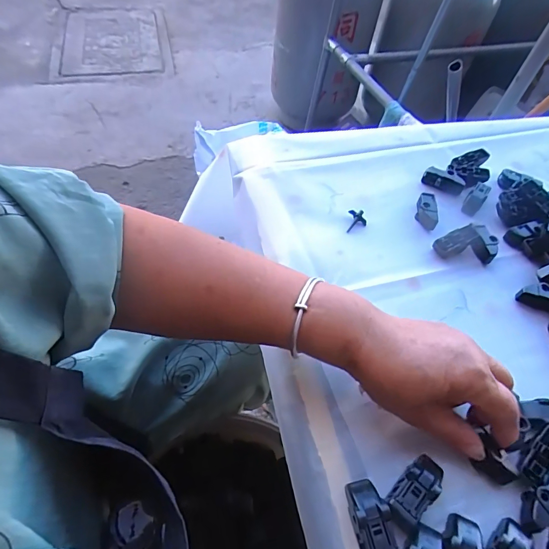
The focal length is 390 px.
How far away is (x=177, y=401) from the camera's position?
1.278 ft

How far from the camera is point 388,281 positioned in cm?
37.8

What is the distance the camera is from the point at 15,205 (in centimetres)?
20.5

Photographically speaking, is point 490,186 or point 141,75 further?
point 141,75

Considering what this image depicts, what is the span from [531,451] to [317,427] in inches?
6.11

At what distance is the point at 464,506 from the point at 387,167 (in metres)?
0.357

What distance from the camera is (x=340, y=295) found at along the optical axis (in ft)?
0.910

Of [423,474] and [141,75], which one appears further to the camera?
[141,75]

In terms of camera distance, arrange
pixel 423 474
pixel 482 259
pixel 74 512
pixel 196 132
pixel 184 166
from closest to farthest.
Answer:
pixel 74 512 → pixel 423 474 → pixel 482 259 → pixel 196 132 → pixel 184 166

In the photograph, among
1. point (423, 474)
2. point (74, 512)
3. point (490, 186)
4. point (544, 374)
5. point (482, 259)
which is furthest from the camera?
point (490, 186)

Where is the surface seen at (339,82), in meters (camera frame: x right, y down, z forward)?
(0.198, -0.588, 1.196)

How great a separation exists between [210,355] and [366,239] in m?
0.201

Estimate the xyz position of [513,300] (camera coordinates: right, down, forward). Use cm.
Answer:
(23.0, 2.5, 37.5)

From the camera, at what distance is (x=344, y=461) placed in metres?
0.281

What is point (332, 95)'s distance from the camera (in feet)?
4.110

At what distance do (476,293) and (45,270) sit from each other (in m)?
0.362

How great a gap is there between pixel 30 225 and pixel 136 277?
7.5 cm

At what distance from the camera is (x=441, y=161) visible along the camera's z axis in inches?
18.65

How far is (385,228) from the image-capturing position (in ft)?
1.377

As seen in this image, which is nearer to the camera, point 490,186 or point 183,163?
point 490,186

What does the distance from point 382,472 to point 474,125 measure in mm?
472

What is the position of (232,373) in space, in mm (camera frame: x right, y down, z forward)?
(-45, 105, 413)

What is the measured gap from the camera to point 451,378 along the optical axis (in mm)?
249
